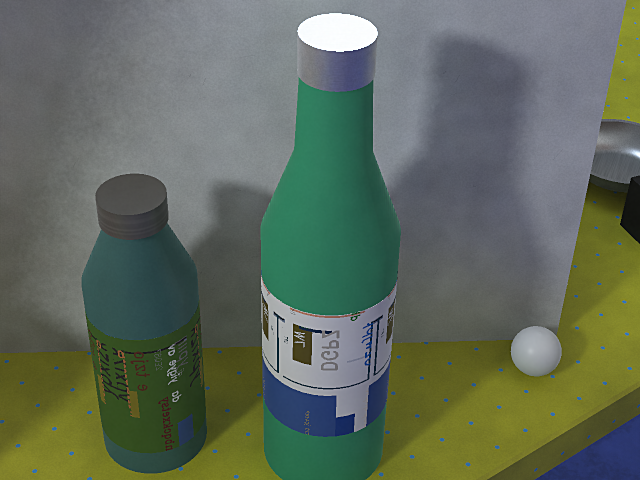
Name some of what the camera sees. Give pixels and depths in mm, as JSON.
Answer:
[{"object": "ball", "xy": [536, 351], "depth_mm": 585}]

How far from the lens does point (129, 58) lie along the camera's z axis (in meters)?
0.501

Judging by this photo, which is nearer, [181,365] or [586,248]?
[181,365]

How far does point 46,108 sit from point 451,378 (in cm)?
25.4

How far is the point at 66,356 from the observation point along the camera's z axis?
23.89 inches

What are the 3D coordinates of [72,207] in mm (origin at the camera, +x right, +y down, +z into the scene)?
(-122, -16, 550)

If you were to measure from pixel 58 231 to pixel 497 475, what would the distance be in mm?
250

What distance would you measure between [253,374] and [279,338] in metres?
0.118

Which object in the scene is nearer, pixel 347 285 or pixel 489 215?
pixel 347 285

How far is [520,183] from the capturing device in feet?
1.830

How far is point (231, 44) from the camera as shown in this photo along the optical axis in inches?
19.68

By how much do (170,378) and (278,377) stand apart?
0.164 feet

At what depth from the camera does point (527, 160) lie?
549 millimetres

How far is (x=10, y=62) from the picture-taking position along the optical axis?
499 millimetres

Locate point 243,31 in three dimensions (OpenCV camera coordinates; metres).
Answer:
(-0.034, -0.093, 0.496)

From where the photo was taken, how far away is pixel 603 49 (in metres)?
0.513

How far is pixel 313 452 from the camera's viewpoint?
52.0 centimetres

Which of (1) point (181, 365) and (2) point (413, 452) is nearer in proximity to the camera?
(1) point (181, 365)
